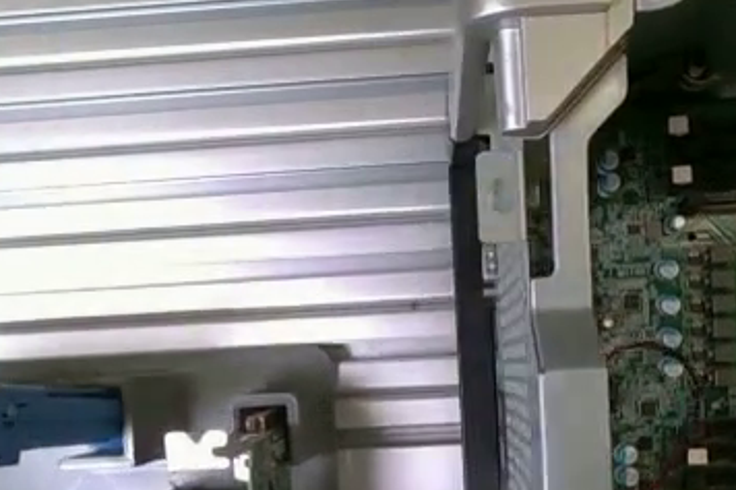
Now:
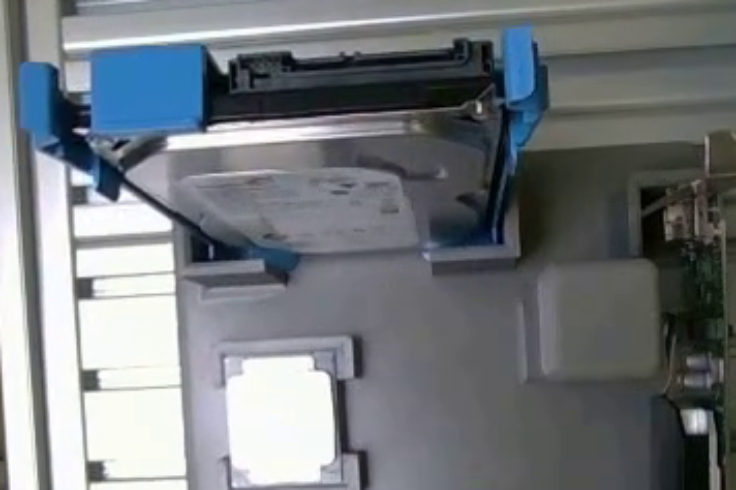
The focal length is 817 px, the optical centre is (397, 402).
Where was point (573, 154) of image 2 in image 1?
[216, 355]
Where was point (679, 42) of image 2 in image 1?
[312, 254]
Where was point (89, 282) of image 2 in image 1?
out of view
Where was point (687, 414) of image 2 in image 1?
out of view
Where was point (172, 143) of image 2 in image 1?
out of view
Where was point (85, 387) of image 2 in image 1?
out of view
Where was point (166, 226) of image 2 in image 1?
out of view
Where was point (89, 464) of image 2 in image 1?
out of view
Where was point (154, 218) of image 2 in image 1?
out of view
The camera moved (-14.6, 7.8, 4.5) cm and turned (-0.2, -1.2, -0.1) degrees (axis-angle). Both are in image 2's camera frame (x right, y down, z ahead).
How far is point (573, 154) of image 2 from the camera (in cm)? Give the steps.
Match in image 1: (216, 355)
Lens distortion: small
With the camera's turn undone = (216, 355) rotated by (0.2, 1.2, 0.1) degrees = (234, 352)
Disparity in x = 234 − 573 = -339 px
Pixels from centre = 234 − 397 = -163 px
Depth = (focal length × move right − pixels from centre × move ahead) / disparity = (817 × (-14.6) − (-163) × 4.5) / (-339) = (-11928.2 − (-733.5)) / (-339) = -11194.7 / (-339) = 33.0 cm
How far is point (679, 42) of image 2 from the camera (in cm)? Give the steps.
Match in image 1: (312, 254)
Lens distortion: small
With the camera's turn undone = (312, 254) rotated by (0.2, 1.2, 0.1) degrees = (329, 251)
Disparity in x = 329 − 679 = -350 px
Pixels from centre = 329 − 397 = -68 px
Depth = (focal length × move right − pixels from centre × move ahead) / disparity = (817 × (-14.6) − (-68) × 4.5) / (-350) = (-11928.2 − (-306)) / (-350) = -11622.2 / (-350) = 33.2 cm
